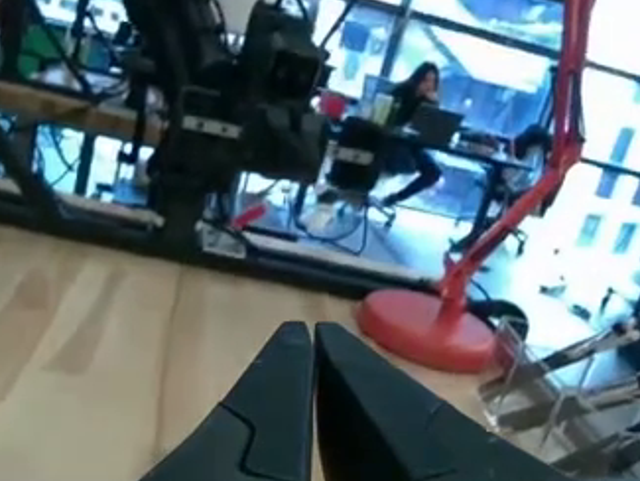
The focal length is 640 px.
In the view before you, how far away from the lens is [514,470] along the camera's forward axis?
0.063 meters

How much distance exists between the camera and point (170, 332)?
1.809 ft

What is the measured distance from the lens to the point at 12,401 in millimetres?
395

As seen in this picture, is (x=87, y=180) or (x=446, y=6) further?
(x=446, y=6)

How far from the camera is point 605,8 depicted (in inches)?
192.18

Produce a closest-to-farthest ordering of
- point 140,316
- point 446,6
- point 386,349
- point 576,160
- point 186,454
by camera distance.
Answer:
1. point 186,454
2. point 140,316
3. point 386,349
4. point 576,160
5. point 446,6

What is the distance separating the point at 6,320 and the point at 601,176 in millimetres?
5151

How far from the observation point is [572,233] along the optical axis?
512.0 cm

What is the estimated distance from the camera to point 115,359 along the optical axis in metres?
0.481

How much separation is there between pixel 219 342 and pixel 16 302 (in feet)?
0.579

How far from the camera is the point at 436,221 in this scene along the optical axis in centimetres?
498.7

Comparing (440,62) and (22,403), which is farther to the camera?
(440,62)

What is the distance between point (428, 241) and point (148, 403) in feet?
14.221

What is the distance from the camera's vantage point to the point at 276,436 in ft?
0.219

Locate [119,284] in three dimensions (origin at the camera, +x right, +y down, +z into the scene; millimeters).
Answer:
(-199, 44, 619)

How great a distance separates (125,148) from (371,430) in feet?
5.472

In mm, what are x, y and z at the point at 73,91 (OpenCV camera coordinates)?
(-686, -414, 1729)

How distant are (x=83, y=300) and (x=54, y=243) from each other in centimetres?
14.5

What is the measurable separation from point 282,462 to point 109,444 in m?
0.362

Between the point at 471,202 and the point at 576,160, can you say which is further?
the point at 471,202

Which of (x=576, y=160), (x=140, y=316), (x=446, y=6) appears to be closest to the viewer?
(x=140, y=316)

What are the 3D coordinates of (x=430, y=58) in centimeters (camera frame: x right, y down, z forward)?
(79.8, -134.0, 480.7)

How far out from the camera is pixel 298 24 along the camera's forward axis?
589mm
